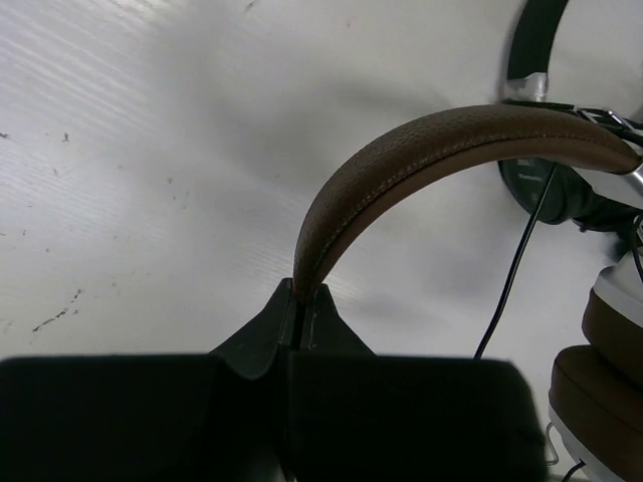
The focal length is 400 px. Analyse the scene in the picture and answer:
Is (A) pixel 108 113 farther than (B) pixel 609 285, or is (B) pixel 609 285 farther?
(A) pixel 108 113

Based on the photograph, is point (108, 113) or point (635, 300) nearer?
point (635, 300)

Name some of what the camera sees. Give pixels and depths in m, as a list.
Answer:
- headband [432,151]: 0.107 m

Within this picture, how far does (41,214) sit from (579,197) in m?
0.298

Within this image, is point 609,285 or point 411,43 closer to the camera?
point 609,285

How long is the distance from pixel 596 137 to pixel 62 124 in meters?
0.218

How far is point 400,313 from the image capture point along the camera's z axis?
312 mm

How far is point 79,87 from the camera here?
0.183m

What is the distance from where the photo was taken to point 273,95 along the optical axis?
0.210m

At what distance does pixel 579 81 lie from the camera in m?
0.259

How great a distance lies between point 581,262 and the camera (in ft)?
1.145

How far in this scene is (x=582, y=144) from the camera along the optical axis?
11.0cm

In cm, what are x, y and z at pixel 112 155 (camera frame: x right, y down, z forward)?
(-10.7, -4.6, 20.0)

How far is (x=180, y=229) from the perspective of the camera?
0.229 m

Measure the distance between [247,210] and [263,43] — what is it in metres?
0.090

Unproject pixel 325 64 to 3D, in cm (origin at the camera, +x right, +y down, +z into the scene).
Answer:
(0.2, -9.6, 21.0)

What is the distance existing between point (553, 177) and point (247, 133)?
6.98 inches

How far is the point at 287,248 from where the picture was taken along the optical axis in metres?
0.255
